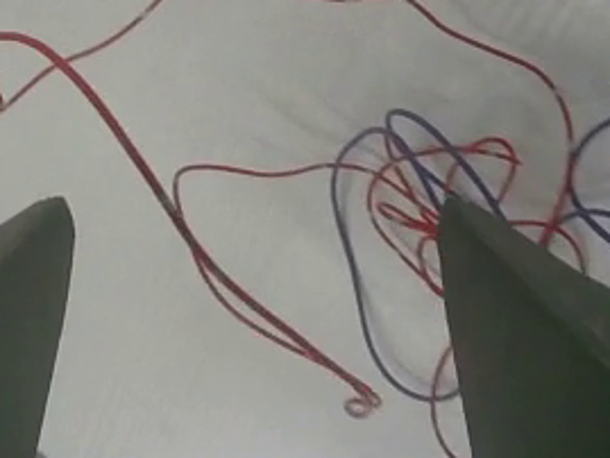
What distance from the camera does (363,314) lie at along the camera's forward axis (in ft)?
0.95

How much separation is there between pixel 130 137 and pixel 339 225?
82mm

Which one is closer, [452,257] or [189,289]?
[452,257]

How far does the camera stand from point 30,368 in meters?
0.13

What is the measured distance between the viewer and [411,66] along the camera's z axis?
0.27m

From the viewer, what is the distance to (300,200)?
0.950ft

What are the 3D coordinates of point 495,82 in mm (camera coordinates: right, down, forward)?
(55, -43, 258)

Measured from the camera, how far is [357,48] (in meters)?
0.27

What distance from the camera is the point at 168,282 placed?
0.32 meters

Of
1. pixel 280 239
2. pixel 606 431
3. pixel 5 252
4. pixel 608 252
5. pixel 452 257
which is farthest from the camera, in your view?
pixel 280 239

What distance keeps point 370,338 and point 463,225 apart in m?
0.16

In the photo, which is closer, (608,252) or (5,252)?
(5,252)

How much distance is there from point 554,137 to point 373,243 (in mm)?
65

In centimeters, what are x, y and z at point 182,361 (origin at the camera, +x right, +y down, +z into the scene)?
(-4.4, 4.7, 32.0)

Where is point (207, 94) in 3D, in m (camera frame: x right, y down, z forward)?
(-0.033, -0.046, 0.294)

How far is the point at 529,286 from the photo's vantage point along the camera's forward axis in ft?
0.35

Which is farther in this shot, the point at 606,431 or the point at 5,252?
the point at 5,252

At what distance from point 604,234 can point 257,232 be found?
0.11 meters

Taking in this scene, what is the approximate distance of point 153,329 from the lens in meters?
0.32

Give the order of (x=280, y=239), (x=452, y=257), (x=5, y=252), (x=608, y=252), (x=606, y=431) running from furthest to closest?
(x=280, y=239) → (x=608, y=252) → (x=452, y=257) → (x=5, y=252) → (x=606, y=431)

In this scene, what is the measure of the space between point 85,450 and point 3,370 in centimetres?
24.7

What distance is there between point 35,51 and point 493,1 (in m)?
0.17

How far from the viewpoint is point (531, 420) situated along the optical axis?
0.10 meters
